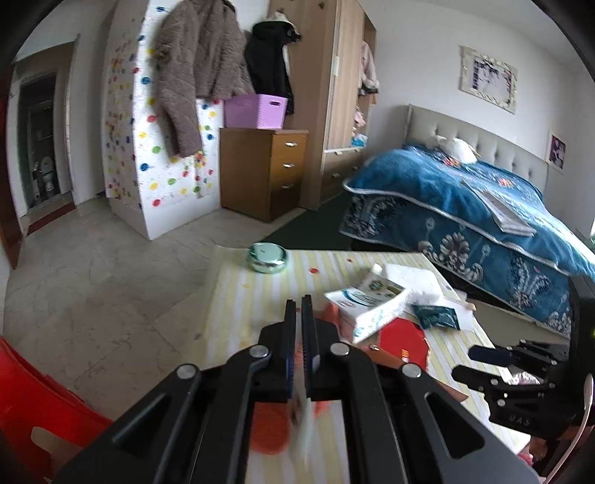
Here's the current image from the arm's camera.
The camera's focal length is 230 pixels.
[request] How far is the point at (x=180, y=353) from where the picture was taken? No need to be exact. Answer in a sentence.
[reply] From where the picture was taken, the point at (x=180, y=353) is about 0.64m away.
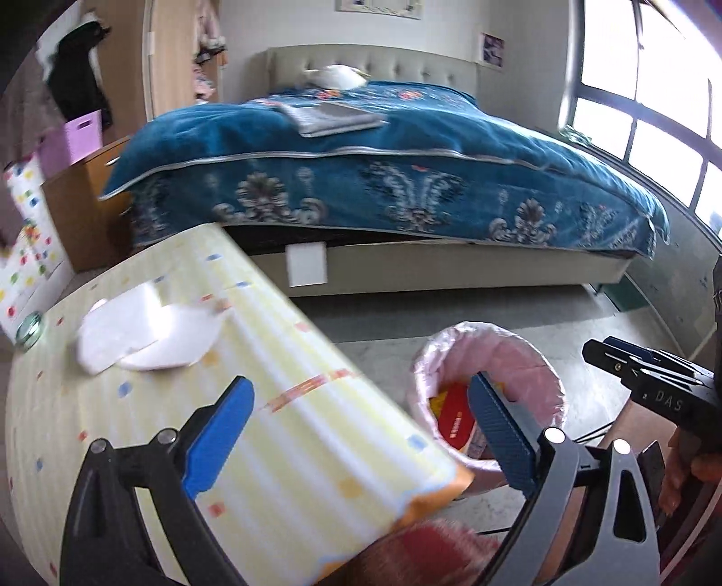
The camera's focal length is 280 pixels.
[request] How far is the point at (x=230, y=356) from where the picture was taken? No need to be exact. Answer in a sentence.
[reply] From where the picture was taken, the point at (x=230, y=356) is about 0.22m away.
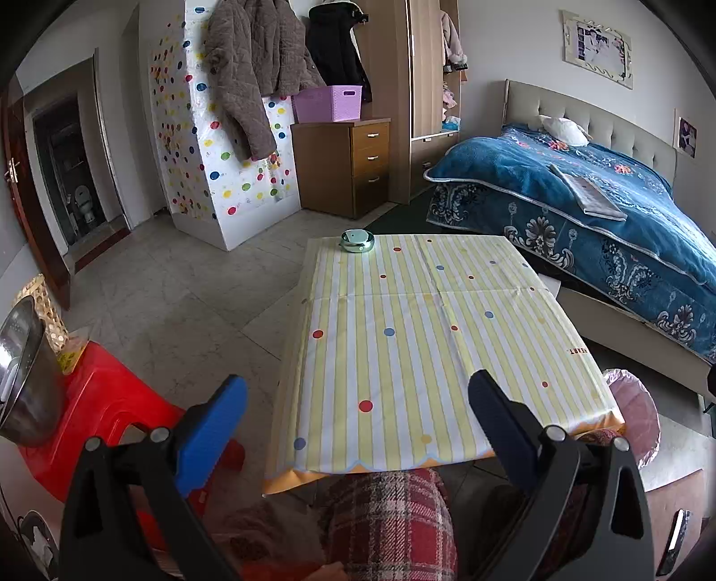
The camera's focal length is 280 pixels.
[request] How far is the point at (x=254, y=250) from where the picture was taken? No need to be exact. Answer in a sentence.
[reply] From where the picture was taken, the point at (x=254, y=250) is about 1.41m away.
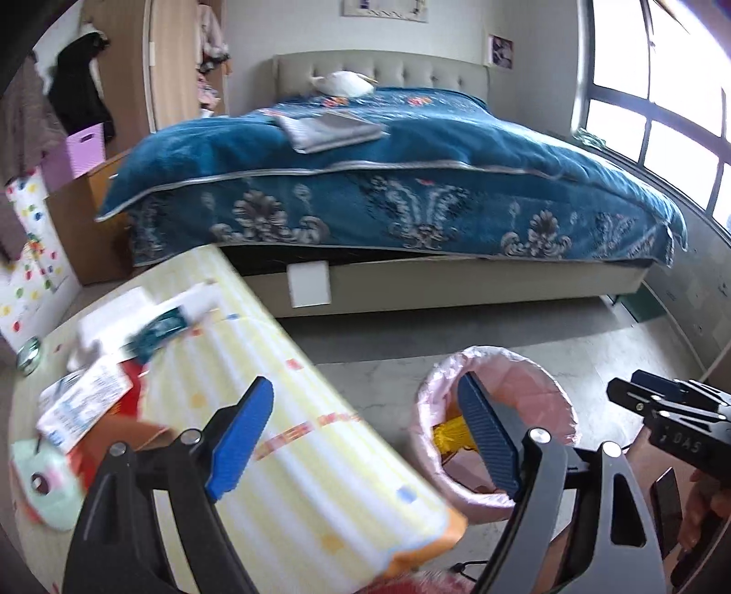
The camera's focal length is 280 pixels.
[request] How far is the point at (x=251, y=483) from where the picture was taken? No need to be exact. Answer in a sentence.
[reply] From where the picture was taken, the point at (x=251, y=483) is about 0.15m away.
